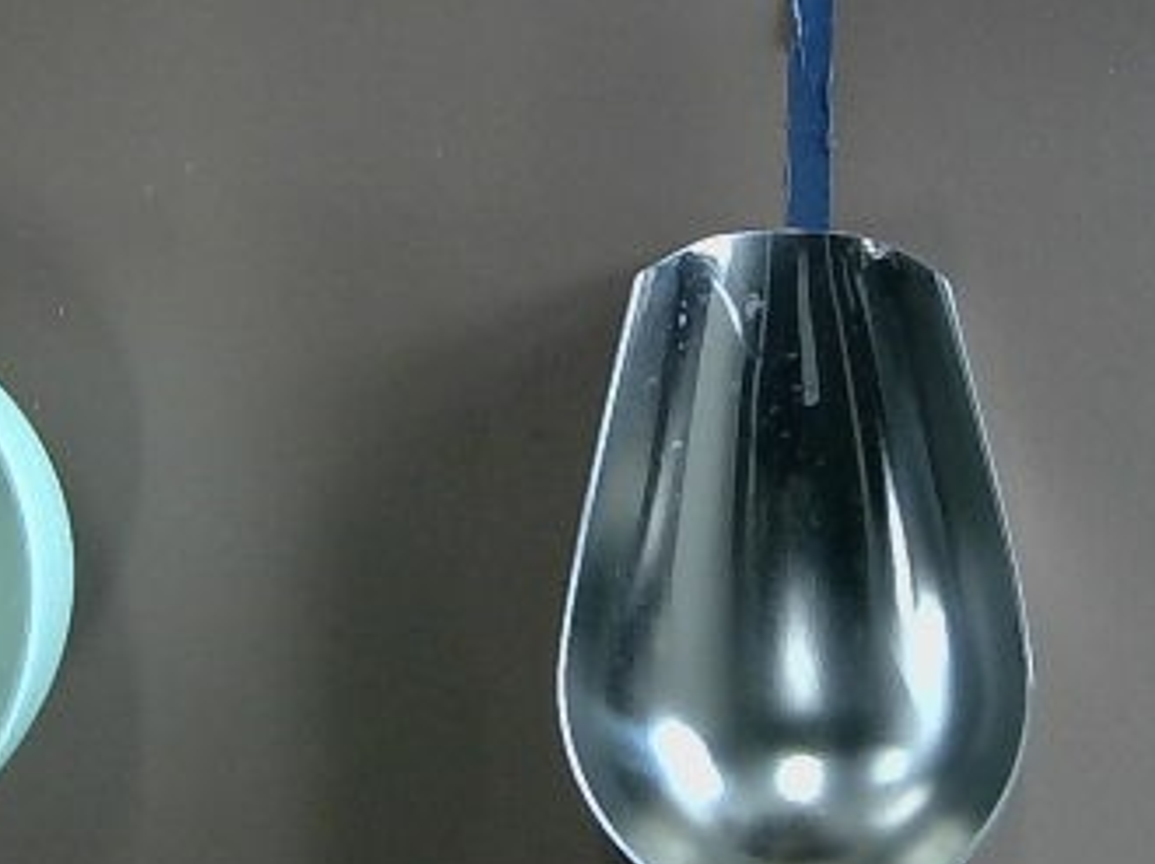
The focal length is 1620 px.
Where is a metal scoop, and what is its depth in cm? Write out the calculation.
Pixel: (792, 673)
Edges: (558, 683), (1027, 683)
Apparent size = 1027 − 558 = 469 px
Actual size ≈ 9.8 cm
Distance from the camera = focal length × actual size ÷ apparent size = 1620 × 9.8 ÷ 469 = 33.9 cm
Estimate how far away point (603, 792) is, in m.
0.334
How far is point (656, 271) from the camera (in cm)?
36.5
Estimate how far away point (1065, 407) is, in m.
0.369
